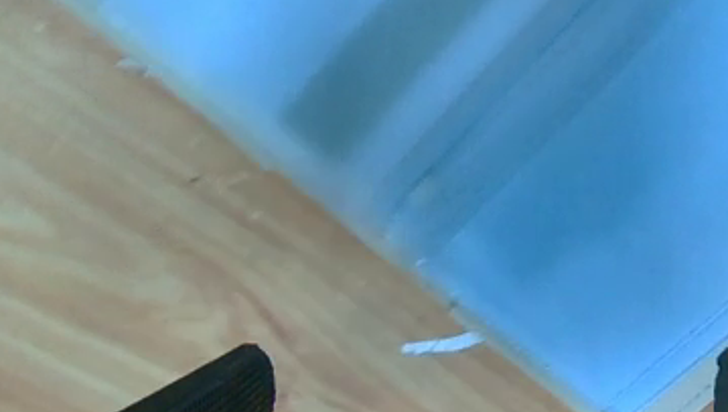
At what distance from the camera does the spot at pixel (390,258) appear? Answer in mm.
174 mm

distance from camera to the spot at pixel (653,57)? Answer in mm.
153 mm

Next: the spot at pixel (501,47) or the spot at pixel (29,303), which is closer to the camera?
the spot at pixel (501,47)

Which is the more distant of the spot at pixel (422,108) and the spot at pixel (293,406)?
the spot at pixel (293,406)

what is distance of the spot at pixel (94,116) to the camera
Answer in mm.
167 mm

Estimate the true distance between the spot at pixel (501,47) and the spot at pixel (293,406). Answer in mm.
87 mm

